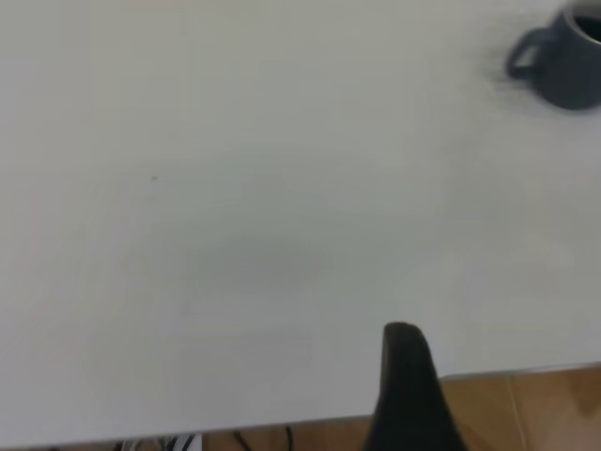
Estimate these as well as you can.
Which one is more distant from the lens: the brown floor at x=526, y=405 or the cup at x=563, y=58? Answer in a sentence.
It would be the brown floor.
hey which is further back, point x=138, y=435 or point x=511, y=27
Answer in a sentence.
The more distant is point x=511, y=27.
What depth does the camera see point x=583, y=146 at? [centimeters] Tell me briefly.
Maybe 57.0 cm.
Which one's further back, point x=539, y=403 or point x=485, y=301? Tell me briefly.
Farther: point x=539, y=403
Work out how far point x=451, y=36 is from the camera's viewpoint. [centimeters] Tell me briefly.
Somewhere near 63.2 cm.
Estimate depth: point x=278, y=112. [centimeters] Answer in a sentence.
That's 58.5 cm.
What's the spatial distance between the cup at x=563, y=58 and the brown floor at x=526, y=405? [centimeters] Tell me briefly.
Roughly 100.1 cm.
